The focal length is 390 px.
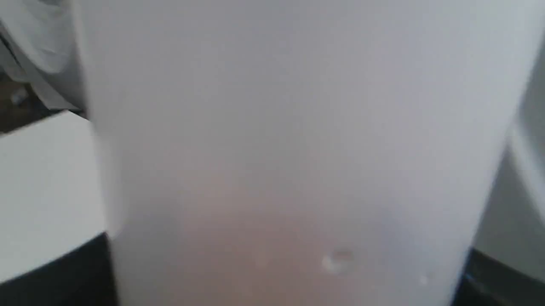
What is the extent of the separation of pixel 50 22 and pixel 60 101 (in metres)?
0.525

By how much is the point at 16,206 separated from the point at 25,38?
216.6 cm

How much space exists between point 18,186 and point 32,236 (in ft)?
0.498

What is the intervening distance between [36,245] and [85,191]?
0.448 ft

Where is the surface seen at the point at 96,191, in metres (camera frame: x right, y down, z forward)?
(-0.330, 0.112, 0.717)

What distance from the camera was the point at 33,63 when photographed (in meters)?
2.516

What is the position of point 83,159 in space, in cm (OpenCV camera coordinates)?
(-39.8, 5.9, 80.4)

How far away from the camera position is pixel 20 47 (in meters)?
2.432

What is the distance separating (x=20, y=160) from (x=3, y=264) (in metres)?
0.284

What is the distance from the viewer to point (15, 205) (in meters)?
0.675

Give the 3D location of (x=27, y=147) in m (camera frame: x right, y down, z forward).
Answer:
(-0.530, 0.034, 0.831)

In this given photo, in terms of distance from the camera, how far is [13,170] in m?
0.758

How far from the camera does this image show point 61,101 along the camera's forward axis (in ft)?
8.462

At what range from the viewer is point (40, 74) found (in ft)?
8.357

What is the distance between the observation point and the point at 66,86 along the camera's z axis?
2456mm

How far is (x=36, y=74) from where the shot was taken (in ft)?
8.419

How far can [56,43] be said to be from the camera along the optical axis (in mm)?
2351
